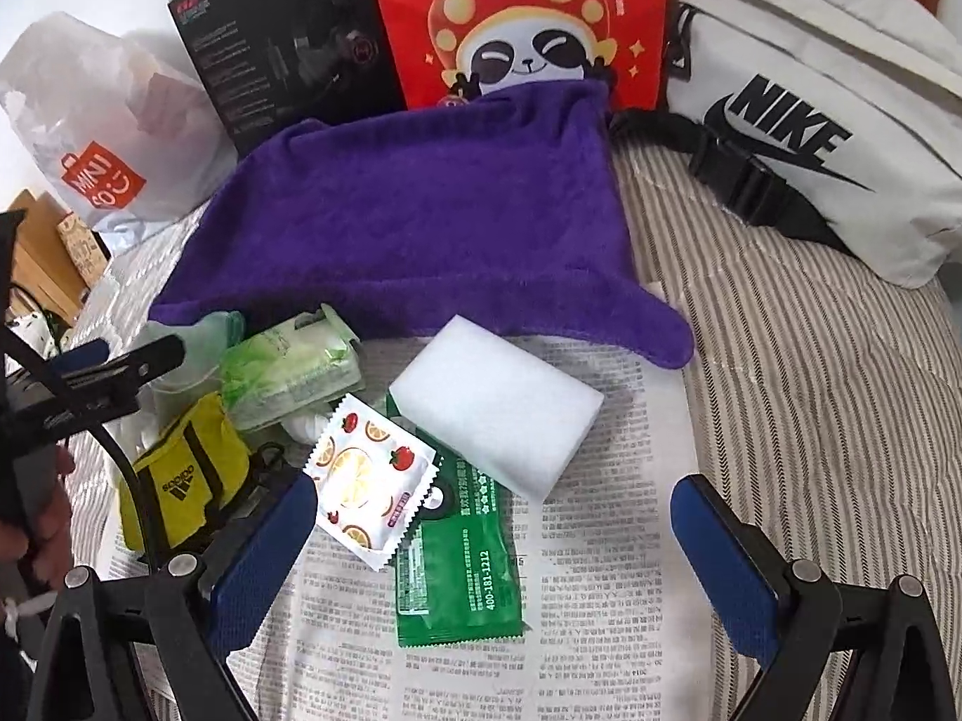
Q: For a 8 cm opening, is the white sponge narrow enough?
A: Yep.
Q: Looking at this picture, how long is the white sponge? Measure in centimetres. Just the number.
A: 8.0
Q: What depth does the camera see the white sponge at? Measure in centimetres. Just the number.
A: 18.1
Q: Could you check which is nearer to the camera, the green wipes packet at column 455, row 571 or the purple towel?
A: green wipes packet
